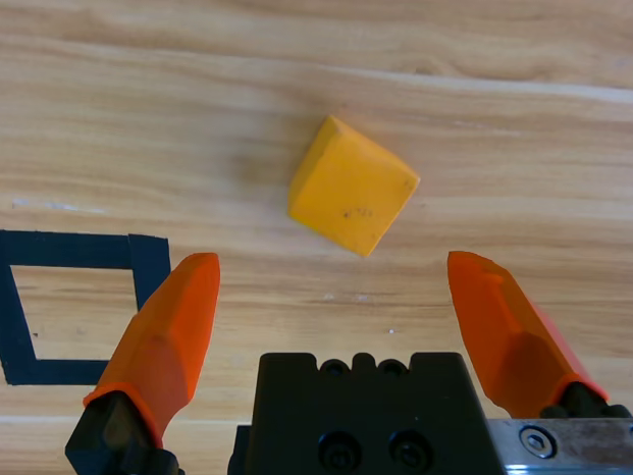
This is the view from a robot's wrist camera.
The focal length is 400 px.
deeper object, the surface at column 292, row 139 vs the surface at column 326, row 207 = the surface at column 292, row 139
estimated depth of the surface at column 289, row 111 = 18.1 cm
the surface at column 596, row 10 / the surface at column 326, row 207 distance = 14.3 cm
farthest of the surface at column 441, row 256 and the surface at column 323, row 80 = the surface at column 441, row 256
